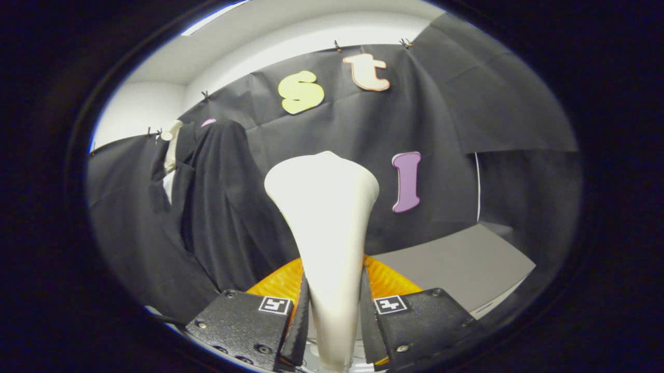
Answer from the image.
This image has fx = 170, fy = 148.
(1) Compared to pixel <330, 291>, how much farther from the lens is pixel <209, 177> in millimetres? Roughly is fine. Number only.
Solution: 138
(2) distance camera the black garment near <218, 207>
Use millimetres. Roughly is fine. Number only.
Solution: 230
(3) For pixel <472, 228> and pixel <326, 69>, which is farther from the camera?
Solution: pixel <326, 69>
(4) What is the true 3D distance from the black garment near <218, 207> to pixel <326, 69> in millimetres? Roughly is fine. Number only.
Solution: 767
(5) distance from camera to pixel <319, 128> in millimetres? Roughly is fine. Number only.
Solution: 628
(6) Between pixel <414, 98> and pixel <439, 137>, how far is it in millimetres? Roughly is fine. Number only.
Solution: 235
